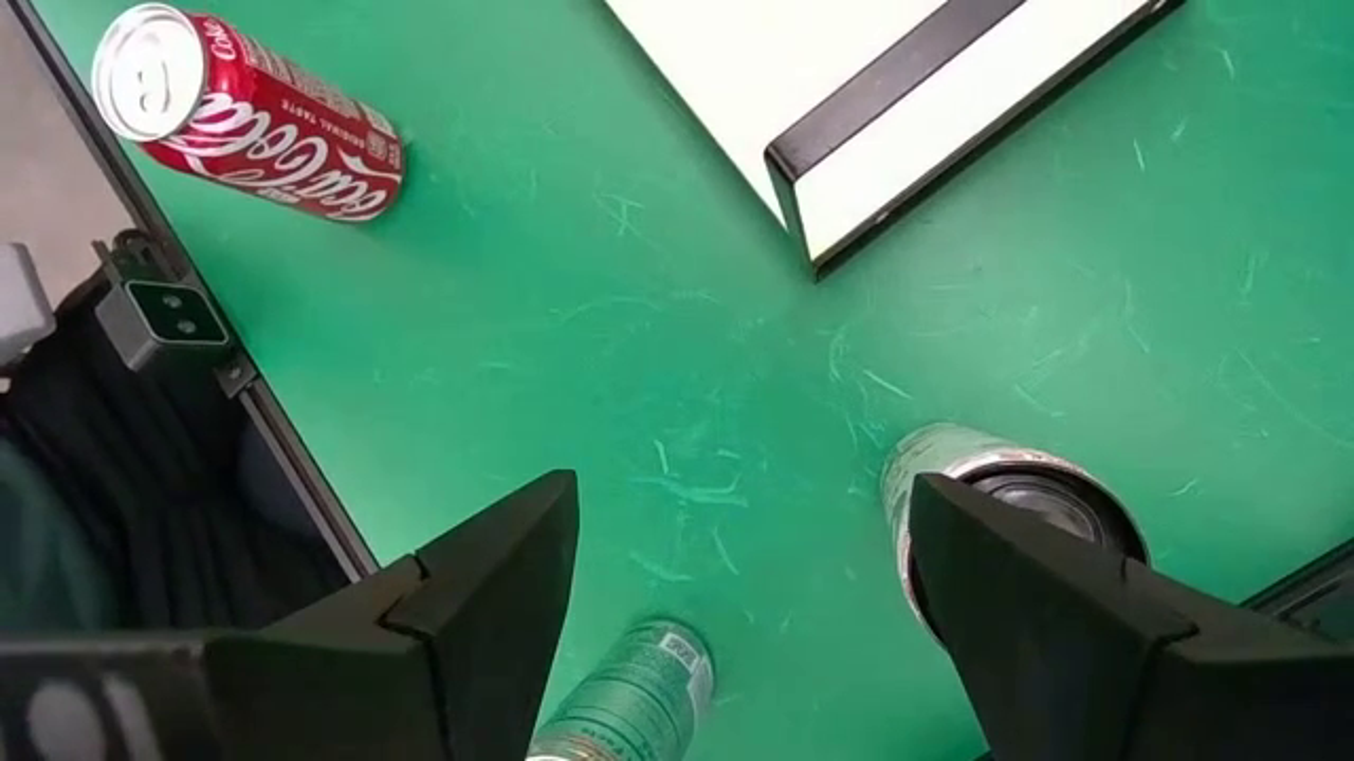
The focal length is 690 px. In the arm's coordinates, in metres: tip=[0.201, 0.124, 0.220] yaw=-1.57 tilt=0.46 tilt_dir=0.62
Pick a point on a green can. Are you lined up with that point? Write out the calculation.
Green can: pixel (627, 717)
Spot straight below the gripper: (844, 432)
Gap right in the picture ≈ -0.073 m
Gap up in the picture ≈ -0.103 m
Picture right, in the arm's axes = (cos(yaw), sin(yaw)) = (cos(-1.57), sin(-1.57)) = (0.001, -1.000)
Picture up, in the arm's axes = (-sin(yaw), cos(yaw)) = (1.000, 0.001)
Move = gap right · picture right + gap up · picture up = -0.073 · (0.001, -1.000) + (-0.103) · (1.000, 0.001) = (-0.103, 0.073) m
Goal = tip + move = (0.201, 0.124) + (-0.103, 0.073) = (0.098, 0.197) m
Length of the move = √((-0.103)² + 0.073²) = 0.126 m
Lined up (within 0.02 m)? 0.126 ≥ 0.02, so no
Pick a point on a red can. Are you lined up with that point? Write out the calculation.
Red can: pixel (238, 119)
Spot straight below the gripper: (844, 432)
Gap right in the picture ≈ -0.235 m
Gap up in the picture ≈ 0.129 m
Picture right, in the arm's axes = (cos(yaw), sin(yaw)) = (cos(-1.57), sin(-1.57)) = (0.001, -1.000)
Picture up, in the arm's axes = (-sin(yaw), cos(yaw)) = (1.000, 0.001)
Move = gap right · picture right + gap up · picture up = -0.235 · (0.001, -1.000) + 0.129 · (1.000, 0.001) = (0.129, 0.235) m
Goal = tip + move = (0.201, 0.124) + (0.129, 0.235) = (0.330, 0.359) m
Length of the move = √(0.129² + 0.235²) = 0.268 m
Lined up (within 0.02 m)? 0.268 ≥ 0.02, so no
